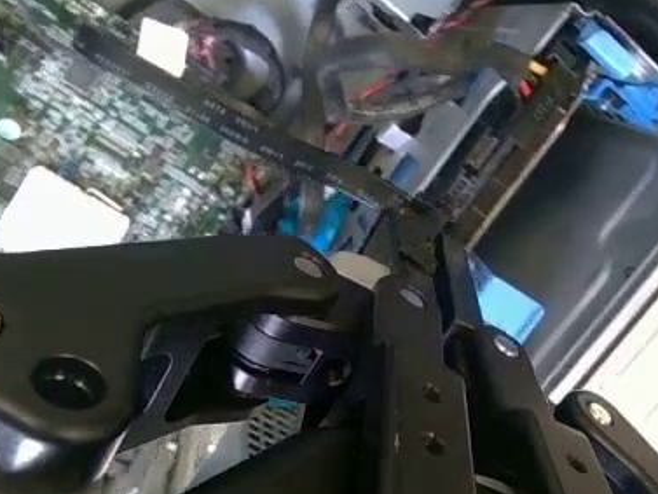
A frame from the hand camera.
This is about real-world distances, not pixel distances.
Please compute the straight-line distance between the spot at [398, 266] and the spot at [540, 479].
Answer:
Best guess: 55 millimetres.
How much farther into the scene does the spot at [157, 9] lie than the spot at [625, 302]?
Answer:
I'd say 103 millimetres.
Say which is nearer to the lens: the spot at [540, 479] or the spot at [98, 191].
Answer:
The nearer one is the spot at [540, 479].
